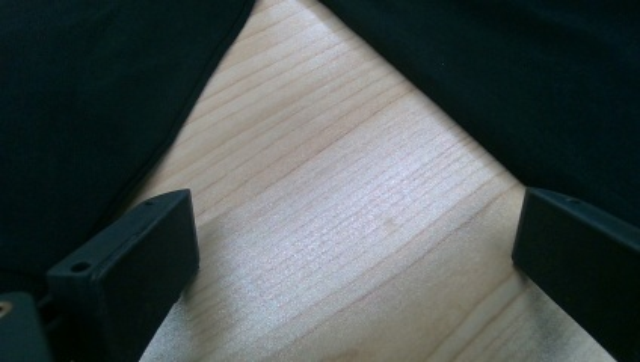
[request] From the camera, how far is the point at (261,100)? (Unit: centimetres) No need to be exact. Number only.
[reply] 12
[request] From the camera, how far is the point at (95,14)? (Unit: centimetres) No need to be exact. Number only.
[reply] 14
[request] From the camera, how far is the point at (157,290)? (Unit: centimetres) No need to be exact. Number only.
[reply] 7
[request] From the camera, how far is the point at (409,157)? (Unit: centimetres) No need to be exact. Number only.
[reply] 11
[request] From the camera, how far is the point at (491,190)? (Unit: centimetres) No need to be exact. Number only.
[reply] 11
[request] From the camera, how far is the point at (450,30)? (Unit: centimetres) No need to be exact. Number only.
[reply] 14
